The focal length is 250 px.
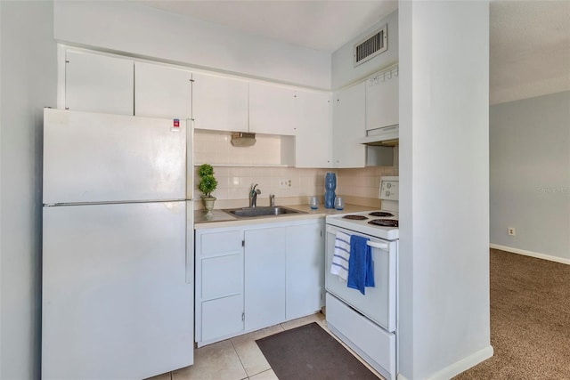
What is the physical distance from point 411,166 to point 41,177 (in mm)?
2142

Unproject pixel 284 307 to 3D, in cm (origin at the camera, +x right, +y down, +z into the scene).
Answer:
(0, 97, 209)

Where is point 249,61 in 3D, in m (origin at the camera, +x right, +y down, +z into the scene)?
(-0.30, -1.11, 2.18)

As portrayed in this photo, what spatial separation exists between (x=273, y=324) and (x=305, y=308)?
30 centimetres

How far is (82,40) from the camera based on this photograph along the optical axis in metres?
1.67

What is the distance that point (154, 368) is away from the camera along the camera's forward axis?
1533mm

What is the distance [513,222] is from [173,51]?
5.09 m

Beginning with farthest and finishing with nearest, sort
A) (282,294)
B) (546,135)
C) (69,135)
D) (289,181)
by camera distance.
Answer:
(546,135) > (289,181) > (282,294) > (69,135)

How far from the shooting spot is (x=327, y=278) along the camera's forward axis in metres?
2.11

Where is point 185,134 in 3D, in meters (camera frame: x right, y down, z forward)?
(-0.62, -0.35, 1.58)

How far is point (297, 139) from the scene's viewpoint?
253 centimetres

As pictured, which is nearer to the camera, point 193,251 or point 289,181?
point 193,251

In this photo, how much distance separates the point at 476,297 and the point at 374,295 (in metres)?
0.71

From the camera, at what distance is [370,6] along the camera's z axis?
1841 millimetres

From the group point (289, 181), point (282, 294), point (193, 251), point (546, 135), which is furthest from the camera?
point (546, 135)

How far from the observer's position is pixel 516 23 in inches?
76.7

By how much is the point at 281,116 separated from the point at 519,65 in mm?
2614

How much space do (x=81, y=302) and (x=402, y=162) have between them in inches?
77.7

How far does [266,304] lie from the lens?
202cm

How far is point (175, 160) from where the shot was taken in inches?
61.0

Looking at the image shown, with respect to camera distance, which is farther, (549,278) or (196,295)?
(549,278)

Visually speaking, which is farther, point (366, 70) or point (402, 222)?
point (366, 70)

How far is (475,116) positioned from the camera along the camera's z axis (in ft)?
5.52
